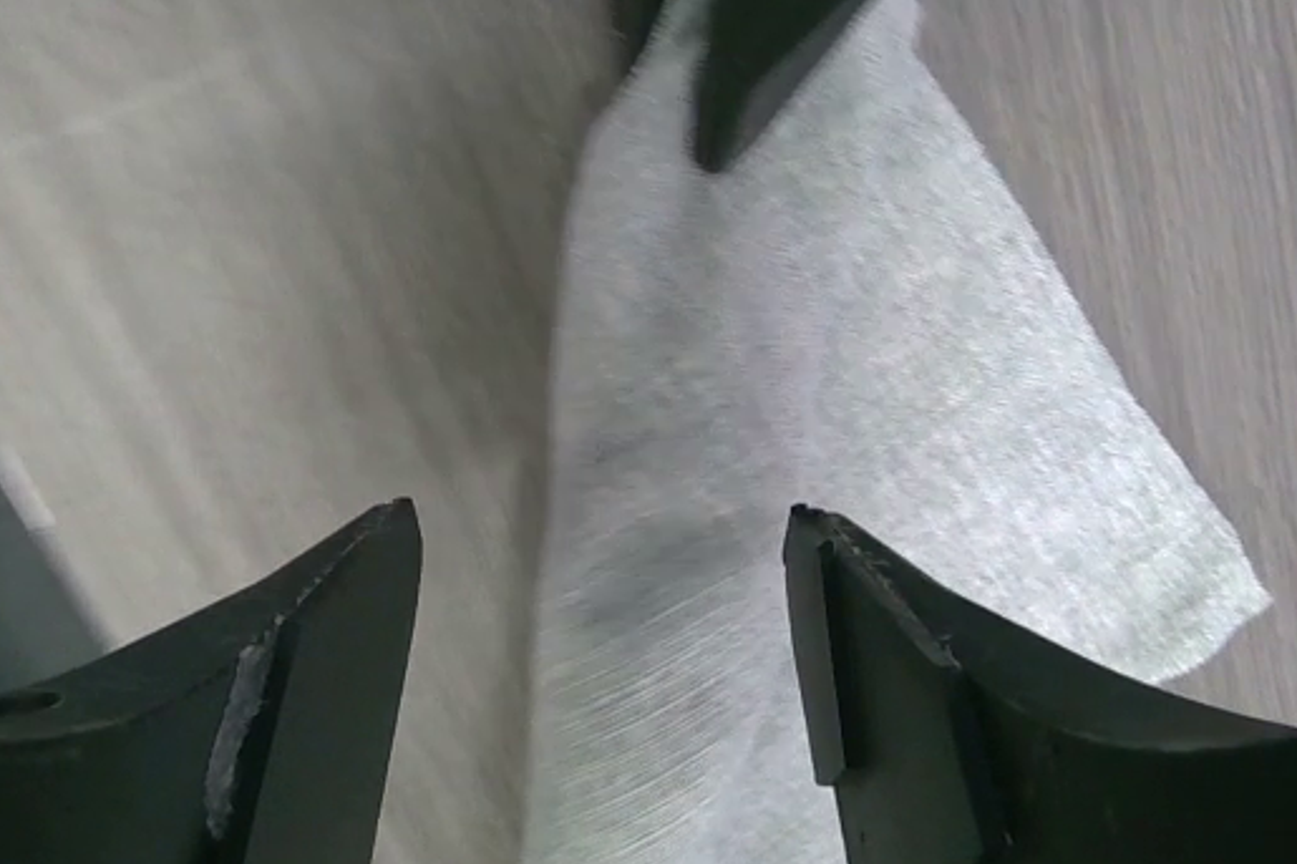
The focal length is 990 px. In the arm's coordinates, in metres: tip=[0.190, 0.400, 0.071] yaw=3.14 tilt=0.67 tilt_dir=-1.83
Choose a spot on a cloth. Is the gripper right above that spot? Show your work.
Cloth: at (839, 326)
Where the gripper would land: (560, 446)
Offset right in the image: about 0.058 m
Offset up in the image: about 0.023 m
Image right, in the arm's axes = (cos(yaw), sin(yaw)) = (cos(3.14), sin(3.14)) = (-1.000, 0.002)
Image up, in the arm's axes = (-sin(yaw), cos(yaw)) = (-0.002, -1.000)
Move = offset right * image right + offset up * image up = 0.058 * (-1.000, 0.002) + 0.023 * (-0.002, -1.000) = (-0.058, -0.023) m
Target = tip + move = (0.190, 0.400) + (-0.058, -0.023) = (0.132, 0.377) m
Length of the move = sqrt((-0.058)^2 + (-0.023)^2) = 0.062 m
Lined up (within 0.02 m)? 0.062 >= 0.02, so no
